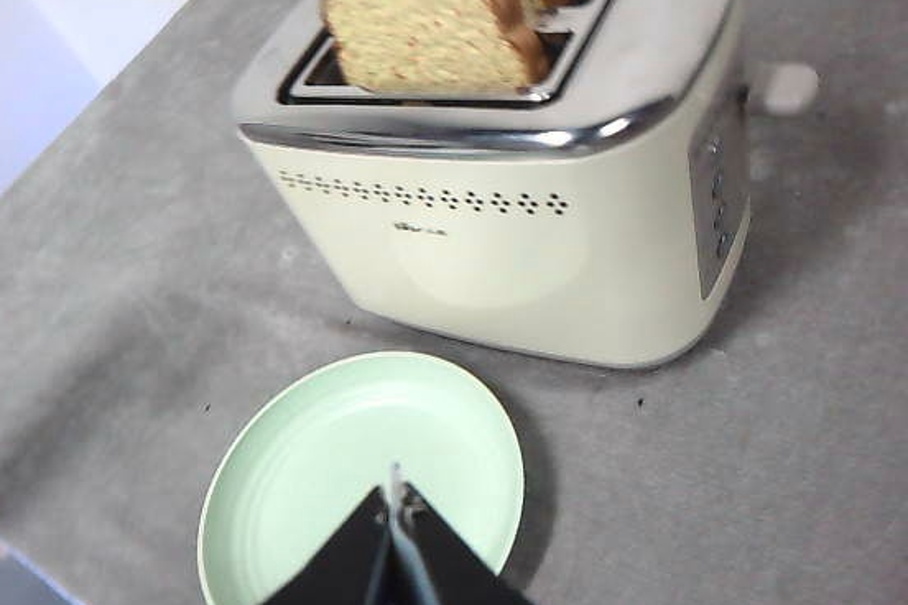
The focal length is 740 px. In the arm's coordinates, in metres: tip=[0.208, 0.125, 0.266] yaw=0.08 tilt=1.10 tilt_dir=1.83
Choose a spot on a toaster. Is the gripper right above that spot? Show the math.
Toaster: at (563, 216)
Spot straight below the gripper: below the picture
Error right in the picture: about 0.042 m
Error up in the picture: about 0.192 m
Picture right, in the arm's axes = (cos(yaw), sin(yaw)) = (cos(0.08), sin(0.08)) = (0.997, 0.080)
Picture up, in the arm's axes = (-sin(yaw), cos(yaw)) = (-0.080, 0.997)
Move = error right * picture right + error up * picture up = 0.042 * (0.997, 0.080) + 0.192 * (-0.080, 0.997) = (0.027, 0.195) m
Target = tip + move = (0.208, 0.125) + (0.027, 0.195) = (0.235, 0.320) m
Length of the move = sqrt(0.027^2 + 0.195^2) = 0.197 m
Lined up (within 0.02 m)? 0.197 >= 0.02, so no
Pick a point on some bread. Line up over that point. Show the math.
Bread: at (416, 30)
Spot straight below the gripper: below the picture
Error right in the picture: about -0.005 m
Error up in the picture: about 0.270 m
Picture right, in the arm's axes = (cos(yaw), sin(yaw)) = (cos(0.08), sin(0.08)) = (0.997, 0.080)
Picture up, in the arm's axes = (-sin(yaw), cos(yaw)) = (-0.080, 0.997)
Move = error right * picture right + error up * picture up = -0.005 * (0.997, 0.080) + 0.270 * (-0.080, 0.997) = (-0.027, 0.269) m
Target = tip + move = (0.208, 0.125) + (-0.027, 0.269) = (0.181, 0.394) m
Length of the move = sqrt((-0.027)^2 + 0.269^2) = 0.270 m
Lined up before moving (within 0.02 m)? 0.270 >= 0.02, so no
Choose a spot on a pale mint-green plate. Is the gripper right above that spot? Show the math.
Pale mint-green plate: at (328, 438)
Spot straight below the gripper: below the picture
Error right in the picture: about -0.128 m
Error up in the picture: about 0.204 m
Picture right, in the arm's axes = (cos(yaw), sin(yaw)) = (cos(0.08), sin(0.08)) = (0.997, 0.080)
Picture up, in the arm's axes = (-sin(yaw), cos(yaw)) = (-0.080, 0.997)
Move = error right * picture right + error up * picture up = -0.128 * (0.997, 0.080) + 0.204 * (-0.080, 0.997) = (-0.144, 0.193) m
Target = tip + move = (0.208, 0.125) + (-0.144, 0.193) = (0.064, 0.318) m
Length of the move = sqrt((-0.144)^2 + 0.193^2) = 0.241 m
Lined up (within 0.02 m)? 0.241 >= 0.02, so no
